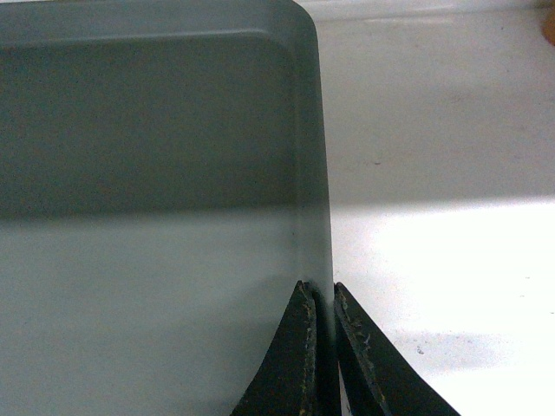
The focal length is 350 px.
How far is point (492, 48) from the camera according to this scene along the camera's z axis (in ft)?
1.039

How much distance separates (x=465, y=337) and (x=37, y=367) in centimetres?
19.1

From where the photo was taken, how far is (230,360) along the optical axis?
0.315 ft

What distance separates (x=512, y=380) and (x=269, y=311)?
150mm

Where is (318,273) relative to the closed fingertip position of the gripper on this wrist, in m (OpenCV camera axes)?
(0.001, -0.005, 0.000)

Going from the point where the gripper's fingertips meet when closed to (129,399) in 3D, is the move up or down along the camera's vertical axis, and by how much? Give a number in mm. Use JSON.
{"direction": "down", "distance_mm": 28}

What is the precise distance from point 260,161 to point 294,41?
0.172 feet

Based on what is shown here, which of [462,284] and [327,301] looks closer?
[327,301]

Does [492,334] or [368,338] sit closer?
[368,338]

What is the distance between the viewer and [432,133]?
26.6 centimetres

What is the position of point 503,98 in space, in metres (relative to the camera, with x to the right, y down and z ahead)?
(0.180, -0.094, 0.283)

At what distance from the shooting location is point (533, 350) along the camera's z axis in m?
0.181

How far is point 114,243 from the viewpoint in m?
0.120

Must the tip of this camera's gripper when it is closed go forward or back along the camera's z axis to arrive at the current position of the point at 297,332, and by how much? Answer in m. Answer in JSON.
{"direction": "back", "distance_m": 0.024}

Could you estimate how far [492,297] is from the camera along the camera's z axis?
19.7 centimetres

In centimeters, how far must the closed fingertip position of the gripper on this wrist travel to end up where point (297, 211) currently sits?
3.0

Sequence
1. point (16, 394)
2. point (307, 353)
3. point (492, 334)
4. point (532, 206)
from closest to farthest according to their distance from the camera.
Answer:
point (307, 353)
point (16, 394)
point (492, 334)
point (532, 206)

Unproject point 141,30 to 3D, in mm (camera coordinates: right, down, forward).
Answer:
(-65, -84, 158)

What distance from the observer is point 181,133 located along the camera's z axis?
146 millimetres

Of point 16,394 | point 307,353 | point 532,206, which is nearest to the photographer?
point 307,353

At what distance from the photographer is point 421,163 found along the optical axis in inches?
9.87

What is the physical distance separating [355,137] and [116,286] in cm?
20.7

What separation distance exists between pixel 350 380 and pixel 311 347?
0.011 metres

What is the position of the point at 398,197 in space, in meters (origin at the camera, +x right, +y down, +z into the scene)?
(0.078, -0.011, 0.236)

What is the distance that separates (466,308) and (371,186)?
3.79 inches

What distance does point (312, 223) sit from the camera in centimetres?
10.8

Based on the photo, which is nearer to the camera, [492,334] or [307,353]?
[307,353]
